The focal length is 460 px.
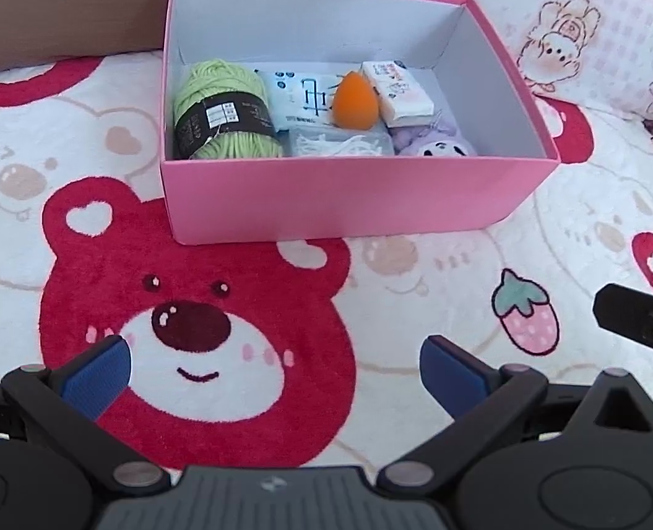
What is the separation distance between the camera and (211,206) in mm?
294

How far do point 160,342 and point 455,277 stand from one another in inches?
9.46

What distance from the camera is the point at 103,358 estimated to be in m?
0.112

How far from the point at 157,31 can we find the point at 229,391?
1.121 feet

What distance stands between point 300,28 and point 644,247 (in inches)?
17.62

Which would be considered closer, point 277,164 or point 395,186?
point 277,164

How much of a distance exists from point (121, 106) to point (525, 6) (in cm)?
43.6

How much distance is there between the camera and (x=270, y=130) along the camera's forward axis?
325 millimetres

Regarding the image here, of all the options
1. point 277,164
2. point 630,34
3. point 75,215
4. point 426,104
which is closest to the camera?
point 277,164

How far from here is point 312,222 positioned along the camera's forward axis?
0.339 m

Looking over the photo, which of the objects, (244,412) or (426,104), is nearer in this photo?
(244,412)

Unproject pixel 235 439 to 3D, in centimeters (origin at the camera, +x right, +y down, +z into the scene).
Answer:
(-5.7, 11.7, 28.7)

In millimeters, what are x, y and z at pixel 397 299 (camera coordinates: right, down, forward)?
(57, 27, 363)

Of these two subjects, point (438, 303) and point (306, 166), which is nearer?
point (306, 166)

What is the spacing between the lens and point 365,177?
29.0cm

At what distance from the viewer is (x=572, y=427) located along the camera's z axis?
0.239 feet

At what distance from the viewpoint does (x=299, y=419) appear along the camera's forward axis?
0.304 meters

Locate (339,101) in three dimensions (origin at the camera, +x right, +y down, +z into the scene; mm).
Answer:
(13, -139, 377)

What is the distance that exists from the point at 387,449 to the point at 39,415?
0.899ft

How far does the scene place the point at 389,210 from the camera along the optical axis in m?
0.342

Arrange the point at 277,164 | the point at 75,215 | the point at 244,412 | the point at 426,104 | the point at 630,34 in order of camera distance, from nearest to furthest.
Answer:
the point at 277,164 < the point at 244,412 < the point at 75,215 < the point at 426,104 < the point at 630,34

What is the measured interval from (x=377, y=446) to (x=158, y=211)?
24.4 cm

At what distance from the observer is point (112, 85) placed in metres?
0.386
